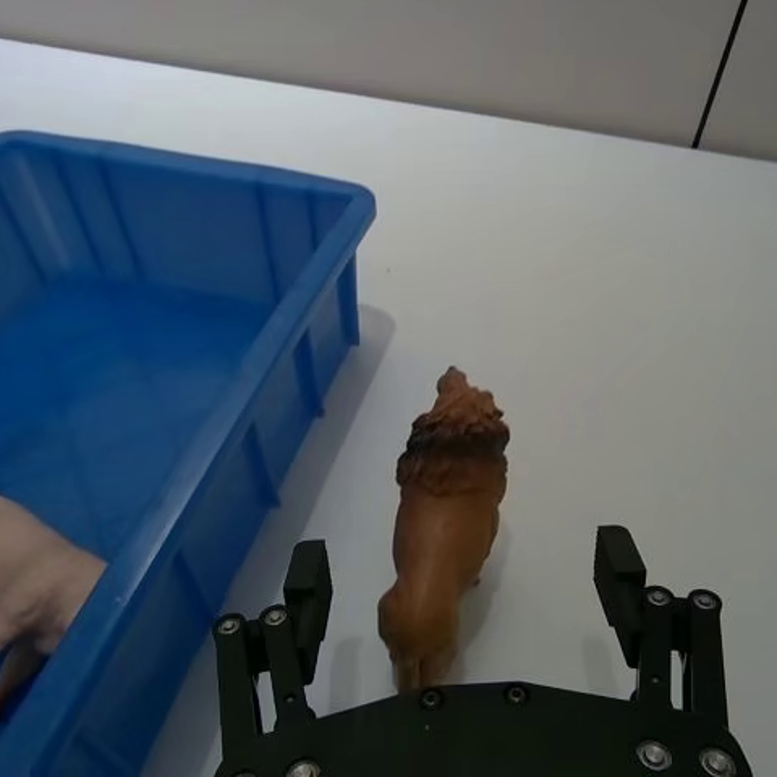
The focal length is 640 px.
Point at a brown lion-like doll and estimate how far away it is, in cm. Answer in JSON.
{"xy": [442, 515], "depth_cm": 18.2}
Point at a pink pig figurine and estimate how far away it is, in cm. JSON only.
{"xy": [2, 590], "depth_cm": 17.7}
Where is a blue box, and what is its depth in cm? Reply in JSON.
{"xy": [169, 161], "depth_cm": 27.5}
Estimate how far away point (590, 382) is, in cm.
29.8
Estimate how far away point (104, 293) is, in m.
0.311
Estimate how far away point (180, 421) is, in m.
0.260
